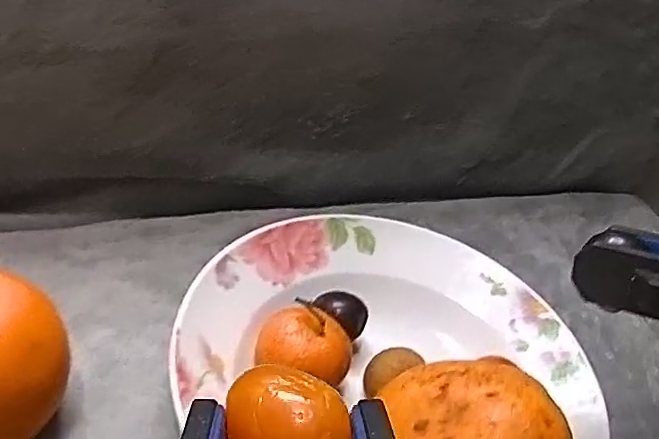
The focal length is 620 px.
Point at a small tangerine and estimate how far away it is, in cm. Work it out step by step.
Position in the image: (302, 345)
Edges: (259, 328), (353, 354)
Span in pixels = sqrt((353 - 259)^2 + (354 - 328)^2) = 98 px
Physical span ≈ 3.7 cm
Depth = focal length * physical span / span in pixels = 620 * 3.7 / 98 = 23.4 cm
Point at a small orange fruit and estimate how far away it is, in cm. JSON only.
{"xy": [287, 430], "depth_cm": 11.2}
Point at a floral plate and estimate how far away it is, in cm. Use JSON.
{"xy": [440, 265], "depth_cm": 28.9}
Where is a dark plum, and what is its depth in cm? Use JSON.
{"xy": [340, 310], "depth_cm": 25.3}
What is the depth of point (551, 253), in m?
0.363
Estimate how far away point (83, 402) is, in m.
0.220
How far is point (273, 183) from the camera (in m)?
0.334
